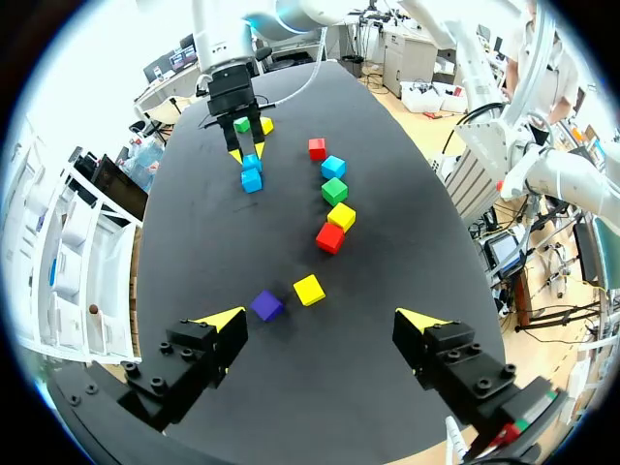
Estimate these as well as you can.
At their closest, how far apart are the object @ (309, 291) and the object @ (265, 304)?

0.024 m

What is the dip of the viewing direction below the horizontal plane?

64 deg

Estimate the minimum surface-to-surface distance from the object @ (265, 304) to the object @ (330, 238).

0.093 m

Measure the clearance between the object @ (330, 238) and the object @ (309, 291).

0.040 m

